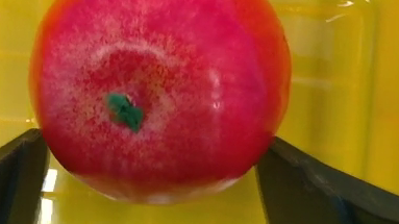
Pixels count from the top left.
Q1. How far are you from the red toy fruit near (160, 72)? Measure from the fingertips. A rough figure will do. Say it as you would aloud.
A1. five centimetres

